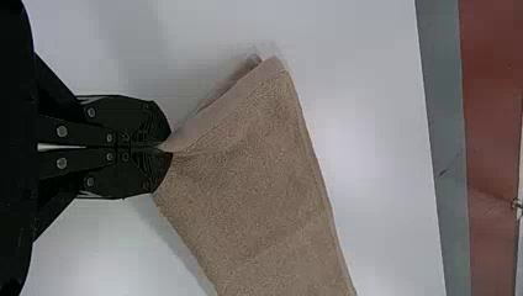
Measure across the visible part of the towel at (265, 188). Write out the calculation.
Actual size ≈ 18.9 cm
Opposite edges: (167, 220), (319, 172)
Size in pixels = √((319 − 167)² + (220 − 172)²) = 159 px
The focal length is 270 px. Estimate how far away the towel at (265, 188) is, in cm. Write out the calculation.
Depth = focal length × actual size / size in pixels = 270 × 18.9 / 159 = 32.1 cm
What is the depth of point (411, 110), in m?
0.383
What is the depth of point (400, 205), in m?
0.430
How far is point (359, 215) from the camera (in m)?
0.397
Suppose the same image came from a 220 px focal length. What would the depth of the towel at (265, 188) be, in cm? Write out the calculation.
Depth = focal length × actual size / size in pixels = 220 × 18.9 / 159 = 26.2 cm
